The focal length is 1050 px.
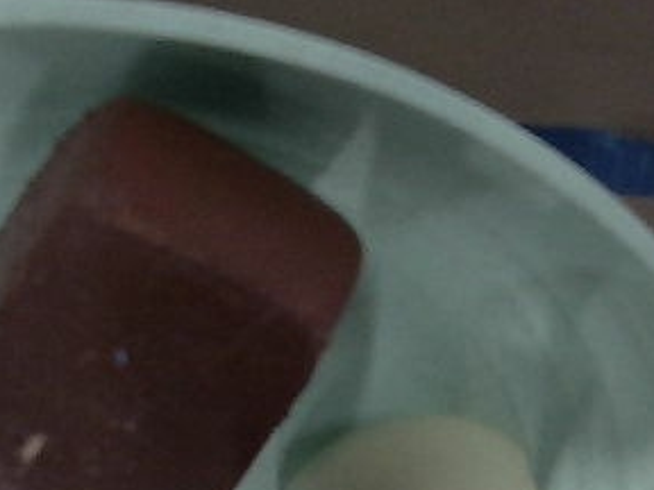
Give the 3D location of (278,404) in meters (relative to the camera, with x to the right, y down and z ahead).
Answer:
(-0.006, 0.018, 0.119)

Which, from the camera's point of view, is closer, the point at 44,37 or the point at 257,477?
the point at 44,37

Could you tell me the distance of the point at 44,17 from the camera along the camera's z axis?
0.397 feet

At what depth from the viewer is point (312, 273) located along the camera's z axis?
0.115 meters

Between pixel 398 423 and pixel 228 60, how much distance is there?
0.061m

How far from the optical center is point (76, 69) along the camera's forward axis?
128mm

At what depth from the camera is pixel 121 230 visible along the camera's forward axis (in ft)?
0.359

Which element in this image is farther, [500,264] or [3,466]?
[500,264]

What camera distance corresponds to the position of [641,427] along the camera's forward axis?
0.164 m

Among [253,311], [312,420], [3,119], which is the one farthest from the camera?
[312,420]

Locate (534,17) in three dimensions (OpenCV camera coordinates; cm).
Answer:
(2.8, -3.0, 14.3)

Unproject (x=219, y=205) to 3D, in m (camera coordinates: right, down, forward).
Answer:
(-0.012, -0.004, 0.113)

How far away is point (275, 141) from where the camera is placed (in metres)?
0.138

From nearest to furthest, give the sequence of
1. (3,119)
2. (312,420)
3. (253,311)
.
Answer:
1. (253,311)
2. (3,119)
3. (312,420)

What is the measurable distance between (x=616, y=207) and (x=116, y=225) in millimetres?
63

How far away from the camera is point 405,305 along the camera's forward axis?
152 millimetres

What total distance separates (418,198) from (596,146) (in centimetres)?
3.1

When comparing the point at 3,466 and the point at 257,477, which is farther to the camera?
the point at 257,477

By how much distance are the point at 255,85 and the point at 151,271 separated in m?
0.031

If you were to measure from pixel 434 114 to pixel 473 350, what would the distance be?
0.151 ft

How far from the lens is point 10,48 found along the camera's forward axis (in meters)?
0.125

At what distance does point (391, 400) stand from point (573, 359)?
28 millimetres

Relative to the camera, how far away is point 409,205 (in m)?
0.142
